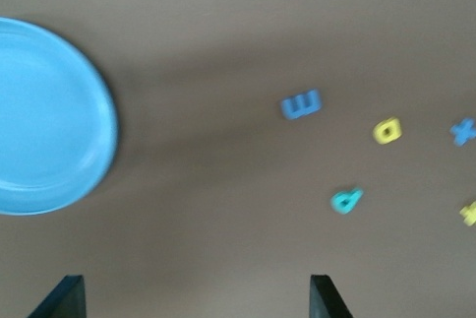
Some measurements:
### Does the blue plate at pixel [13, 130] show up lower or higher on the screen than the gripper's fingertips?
higher

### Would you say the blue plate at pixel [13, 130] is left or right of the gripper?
left

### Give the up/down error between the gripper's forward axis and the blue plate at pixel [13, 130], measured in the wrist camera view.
52 mm up

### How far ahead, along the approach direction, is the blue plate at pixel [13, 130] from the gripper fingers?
approx. 224 mm

